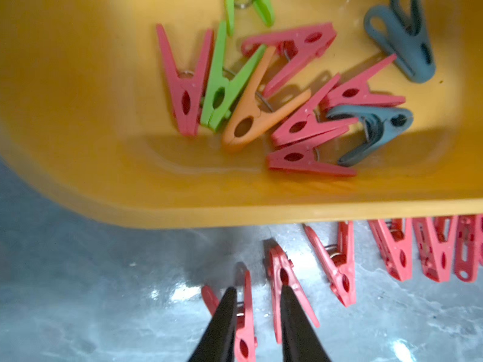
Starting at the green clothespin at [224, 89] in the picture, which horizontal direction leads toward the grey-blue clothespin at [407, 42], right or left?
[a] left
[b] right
b
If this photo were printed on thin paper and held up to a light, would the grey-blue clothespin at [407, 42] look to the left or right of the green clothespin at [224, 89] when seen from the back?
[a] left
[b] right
a
